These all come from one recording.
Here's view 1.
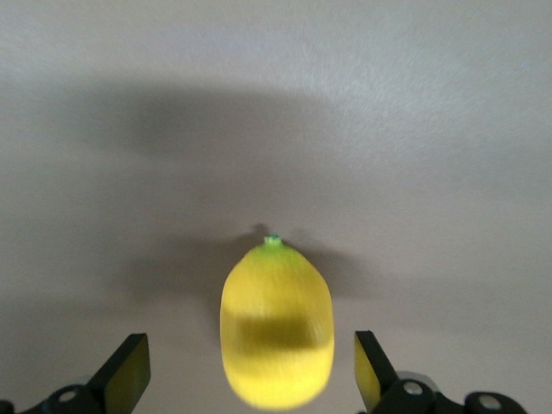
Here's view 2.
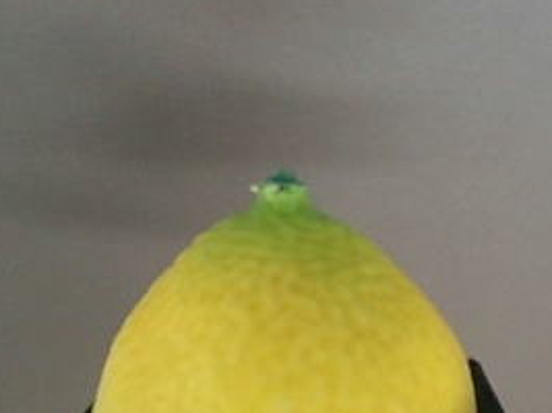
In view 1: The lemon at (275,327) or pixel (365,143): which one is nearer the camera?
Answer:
the lemon at (275,327)
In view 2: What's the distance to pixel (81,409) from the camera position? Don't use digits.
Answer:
forty-one centimetres
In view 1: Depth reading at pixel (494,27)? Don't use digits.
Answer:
seventeen centimetres
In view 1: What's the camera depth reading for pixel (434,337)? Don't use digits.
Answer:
twenty-one centimetres
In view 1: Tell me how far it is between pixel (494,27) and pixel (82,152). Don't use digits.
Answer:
twenty-two centimetres
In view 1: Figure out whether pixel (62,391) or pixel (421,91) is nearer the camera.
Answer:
pixel (62,391)
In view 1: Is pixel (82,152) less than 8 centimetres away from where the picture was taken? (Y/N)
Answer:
N
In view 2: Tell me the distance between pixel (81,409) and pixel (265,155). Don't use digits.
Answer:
sixteen centimetres
